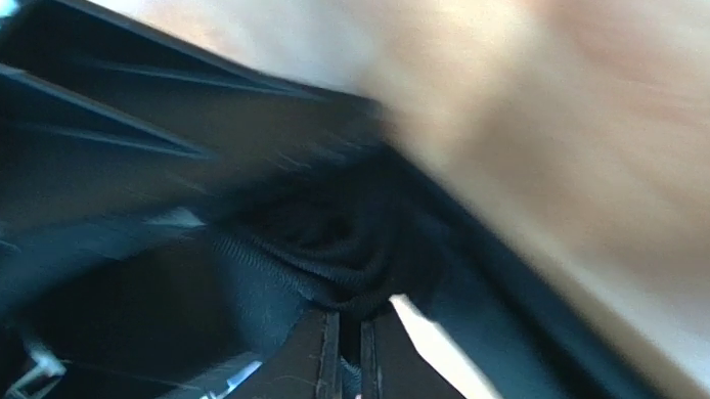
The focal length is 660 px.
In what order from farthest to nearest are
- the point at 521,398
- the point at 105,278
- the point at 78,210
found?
the point at 105,278 → the point at 521,398 → the point at 78,210

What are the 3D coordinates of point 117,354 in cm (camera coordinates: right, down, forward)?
(-6.2, 4.1, 17.1)

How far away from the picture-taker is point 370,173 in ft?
0.484

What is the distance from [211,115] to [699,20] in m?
0.093

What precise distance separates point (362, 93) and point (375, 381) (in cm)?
7.7

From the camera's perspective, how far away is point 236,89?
0.471 ft

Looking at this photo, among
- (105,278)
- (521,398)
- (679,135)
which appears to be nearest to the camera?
(679,135)

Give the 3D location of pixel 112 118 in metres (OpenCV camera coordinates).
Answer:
(-0.048, -0.016, 0.131)

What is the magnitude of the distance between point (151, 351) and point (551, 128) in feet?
0.390

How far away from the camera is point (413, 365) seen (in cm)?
9.9

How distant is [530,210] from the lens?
0.393 feet

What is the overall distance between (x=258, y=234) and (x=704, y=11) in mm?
90

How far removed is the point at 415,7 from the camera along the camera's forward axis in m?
0.118

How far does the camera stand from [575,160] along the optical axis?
10.3 cm

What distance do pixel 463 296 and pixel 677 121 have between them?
0.069 meters

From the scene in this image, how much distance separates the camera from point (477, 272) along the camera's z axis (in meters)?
0.138

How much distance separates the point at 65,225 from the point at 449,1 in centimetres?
7.6

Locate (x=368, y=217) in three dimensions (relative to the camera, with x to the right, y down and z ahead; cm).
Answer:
(0.3, 0.4, 14.2)

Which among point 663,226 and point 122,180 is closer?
point 663,226

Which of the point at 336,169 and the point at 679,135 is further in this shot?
the point at 336,169

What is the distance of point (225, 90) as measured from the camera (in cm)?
14.3

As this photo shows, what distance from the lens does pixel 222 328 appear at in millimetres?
172

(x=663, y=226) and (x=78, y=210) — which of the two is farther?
(x=78, y=210)
